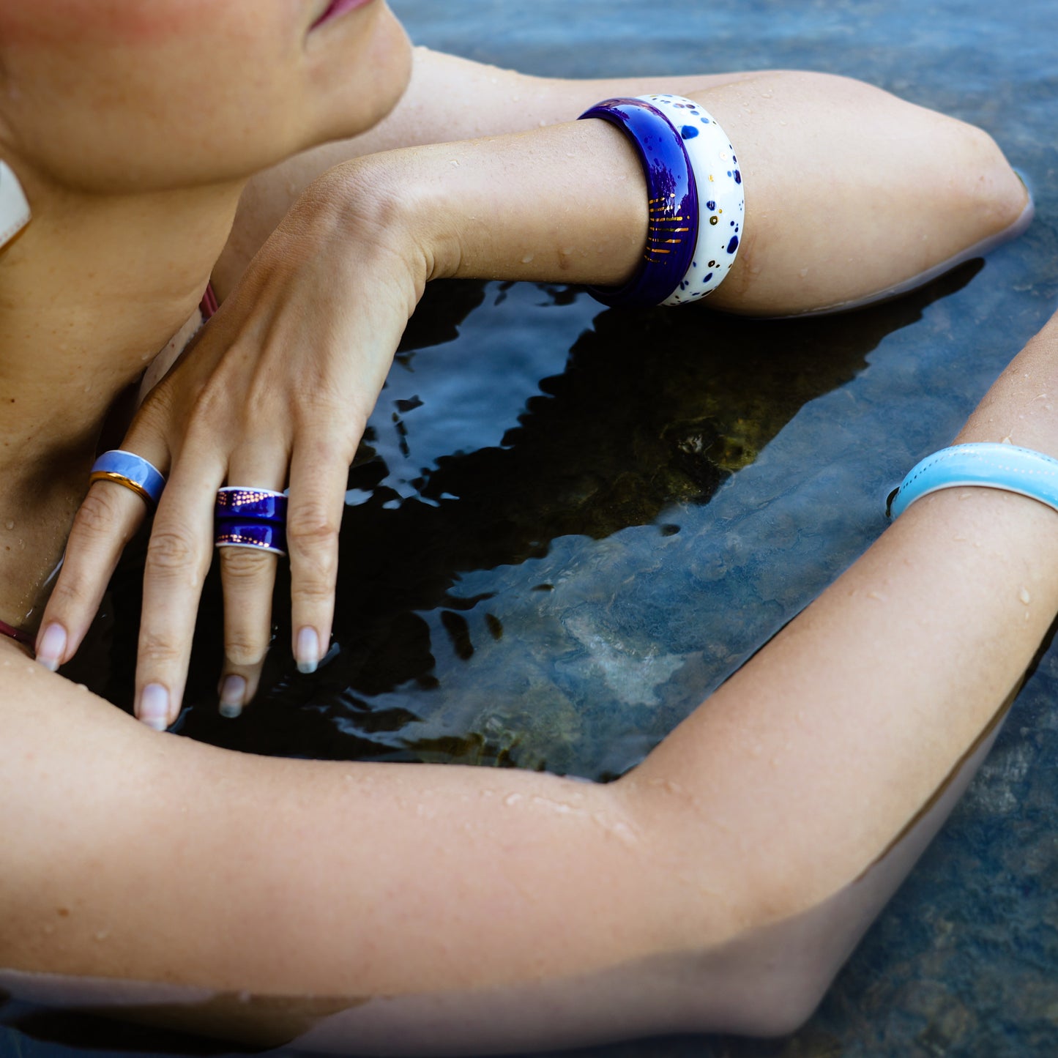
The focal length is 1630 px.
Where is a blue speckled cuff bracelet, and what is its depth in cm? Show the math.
Pixel: (678, 199)
Edge pixels: (672, 95), (687, 301)
Size in the image = √((687 − 672)² + (301 − 95)²) = 207 px
Real size ≈ 7.5 cm
Distance = focal length × real size ÷ size in the image = 1630 × 7.5 ÷ 207 = 59.1 cm
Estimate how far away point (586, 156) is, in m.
0.589
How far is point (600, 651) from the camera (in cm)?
54.4
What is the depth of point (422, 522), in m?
0.590
